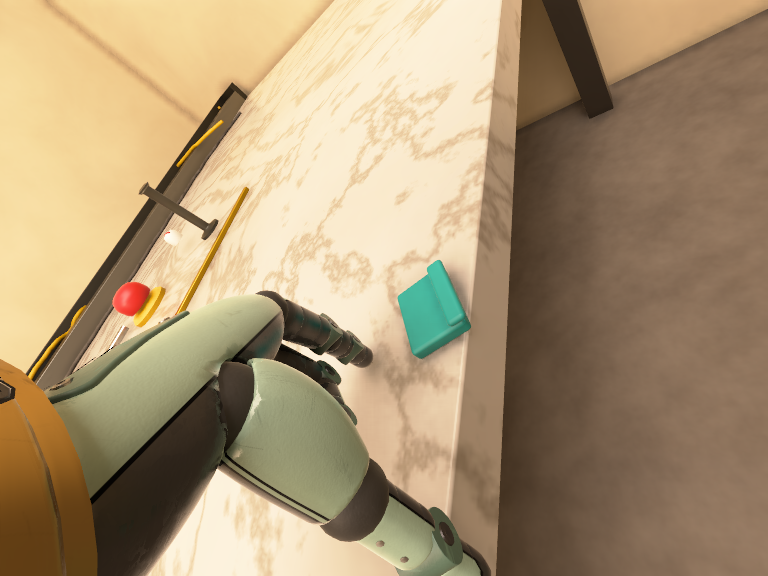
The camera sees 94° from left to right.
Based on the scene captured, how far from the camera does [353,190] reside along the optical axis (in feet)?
1.04

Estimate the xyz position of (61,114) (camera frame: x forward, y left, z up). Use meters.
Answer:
(1.310, 1.189, 0.640)

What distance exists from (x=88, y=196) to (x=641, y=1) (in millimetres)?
1905

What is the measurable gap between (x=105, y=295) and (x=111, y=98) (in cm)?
94.4

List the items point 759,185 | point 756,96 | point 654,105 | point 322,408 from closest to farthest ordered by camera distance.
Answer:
point 322,408 < point 759,185 < point 756,96 < point 654,105

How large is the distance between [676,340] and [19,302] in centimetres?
181.5

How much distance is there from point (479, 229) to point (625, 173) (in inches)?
41.54

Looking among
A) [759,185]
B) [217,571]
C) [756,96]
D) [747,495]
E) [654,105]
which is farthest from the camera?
[654,105]

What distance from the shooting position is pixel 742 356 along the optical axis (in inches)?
25.56

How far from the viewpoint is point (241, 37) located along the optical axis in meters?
1.31

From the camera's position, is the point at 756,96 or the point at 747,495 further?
the point at 756,96

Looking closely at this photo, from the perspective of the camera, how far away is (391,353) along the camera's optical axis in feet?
0.60

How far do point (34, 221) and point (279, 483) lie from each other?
5.381 feet

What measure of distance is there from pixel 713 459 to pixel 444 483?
2.480 ft

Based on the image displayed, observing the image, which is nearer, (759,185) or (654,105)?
(759,185)

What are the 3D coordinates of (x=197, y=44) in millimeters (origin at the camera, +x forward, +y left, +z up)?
(1364, 716, 935)

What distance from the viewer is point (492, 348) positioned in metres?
0.17

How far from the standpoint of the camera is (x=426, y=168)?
0.25m

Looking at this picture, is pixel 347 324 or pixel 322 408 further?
pixel 347 324

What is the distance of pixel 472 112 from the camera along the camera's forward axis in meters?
0.25

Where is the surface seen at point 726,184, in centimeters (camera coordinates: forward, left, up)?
(80.8, -77.8, 23.5)

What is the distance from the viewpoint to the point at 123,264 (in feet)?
3.51

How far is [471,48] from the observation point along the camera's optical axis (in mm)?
300
